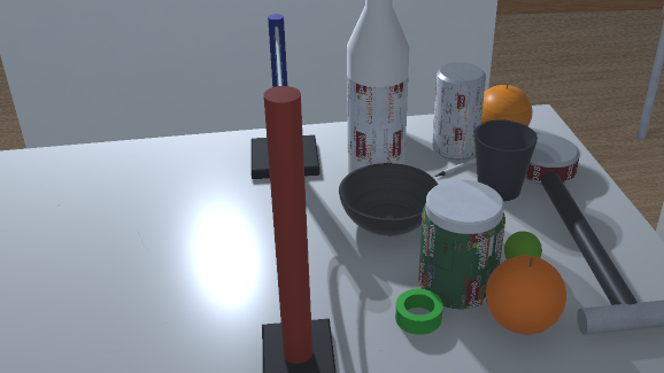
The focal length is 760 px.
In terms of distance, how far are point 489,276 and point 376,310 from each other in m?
0.126

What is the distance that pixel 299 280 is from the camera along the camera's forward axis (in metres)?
0.676

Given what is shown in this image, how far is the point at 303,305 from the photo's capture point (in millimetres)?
695

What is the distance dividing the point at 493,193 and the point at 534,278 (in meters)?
0.101

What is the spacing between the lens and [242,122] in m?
1.470

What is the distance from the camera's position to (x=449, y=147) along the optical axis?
1045 mm

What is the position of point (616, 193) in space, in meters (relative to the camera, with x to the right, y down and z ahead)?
(0.375, 0.009, 0.982)

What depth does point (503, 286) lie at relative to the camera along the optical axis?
743 mm

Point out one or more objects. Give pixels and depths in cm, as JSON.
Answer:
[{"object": "can", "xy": [457, 109], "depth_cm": 101.0}, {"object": "ball", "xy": [523, 245], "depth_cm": 83.5}, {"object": "jar", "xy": [461, 241], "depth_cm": 75.0}]

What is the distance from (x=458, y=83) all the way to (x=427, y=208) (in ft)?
0.917

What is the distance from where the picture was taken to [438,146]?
105.9cm

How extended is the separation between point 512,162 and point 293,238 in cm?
38.5

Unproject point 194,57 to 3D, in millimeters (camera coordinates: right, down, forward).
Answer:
(-243, -229, 1386)

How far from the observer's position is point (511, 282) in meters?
0.739

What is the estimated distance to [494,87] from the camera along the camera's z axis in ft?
3.551
